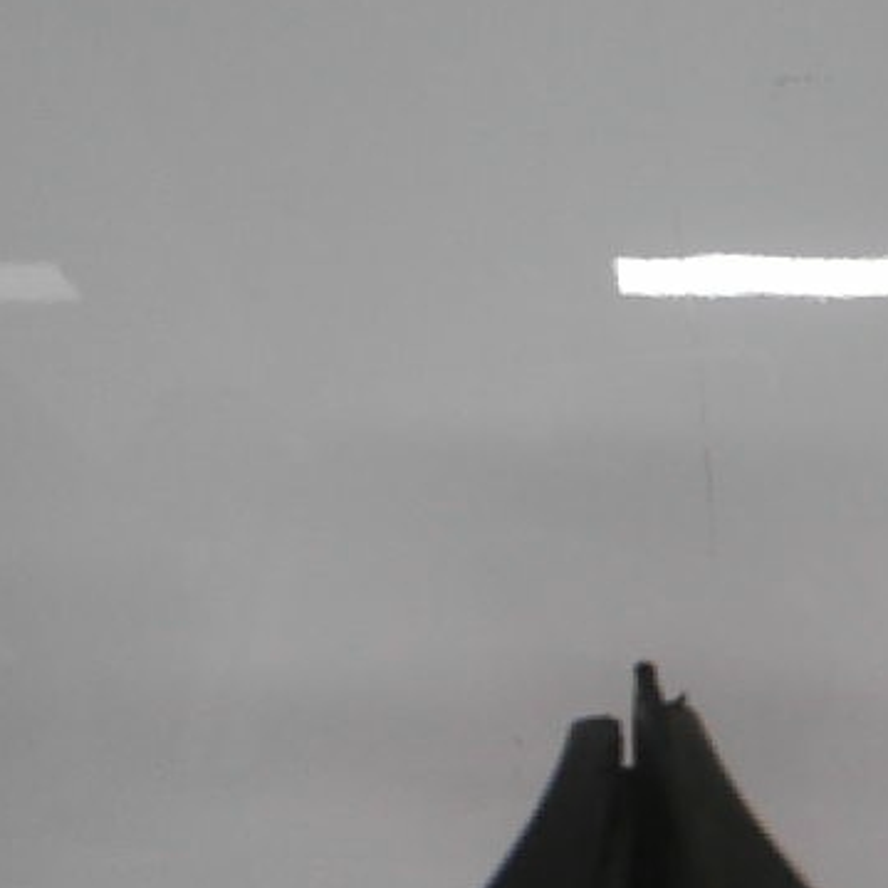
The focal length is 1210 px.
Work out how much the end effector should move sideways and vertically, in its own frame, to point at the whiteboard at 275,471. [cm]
left: 9.2, down: 3.9
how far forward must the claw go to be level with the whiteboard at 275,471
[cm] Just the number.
19.6
